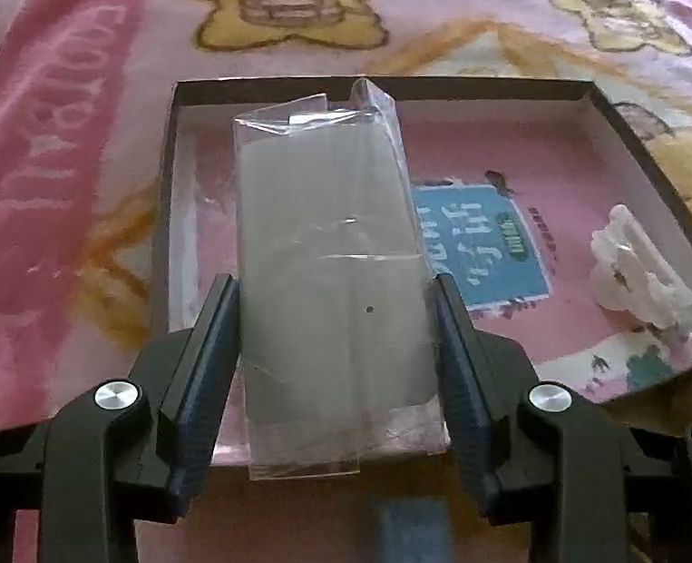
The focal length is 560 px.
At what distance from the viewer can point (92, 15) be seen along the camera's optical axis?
1.273 ft

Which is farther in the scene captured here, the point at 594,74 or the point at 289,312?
the point at 594,74

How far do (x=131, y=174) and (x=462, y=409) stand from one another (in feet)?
0.907

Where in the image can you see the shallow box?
(648,145)

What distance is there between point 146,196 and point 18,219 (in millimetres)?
78

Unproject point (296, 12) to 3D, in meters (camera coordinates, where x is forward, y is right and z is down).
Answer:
(0.427, -0.042, -0.223)

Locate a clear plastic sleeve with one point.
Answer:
[332,270]

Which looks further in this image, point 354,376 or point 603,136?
point 603,136

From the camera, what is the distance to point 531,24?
481 mm

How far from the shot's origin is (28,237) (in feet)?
0.901

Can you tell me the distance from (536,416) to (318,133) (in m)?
0.088

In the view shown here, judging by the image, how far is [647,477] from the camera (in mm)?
71

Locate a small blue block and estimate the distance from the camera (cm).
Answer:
(413,555), 19.4 cm

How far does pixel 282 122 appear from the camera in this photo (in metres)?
0.142

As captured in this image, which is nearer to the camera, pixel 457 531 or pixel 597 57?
pixel 457 531

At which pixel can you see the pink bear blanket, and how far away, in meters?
[42,215], 0.284 meters

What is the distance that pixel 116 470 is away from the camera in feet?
0.237

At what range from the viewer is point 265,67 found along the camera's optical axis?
0.382 m

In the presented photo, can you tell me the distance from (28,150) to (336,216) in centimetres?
27.3

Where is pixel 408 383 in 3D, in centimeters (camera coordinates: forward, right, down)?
(11.3, 1.3, 2.1)

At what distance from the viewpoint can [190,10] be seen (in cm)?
40.9
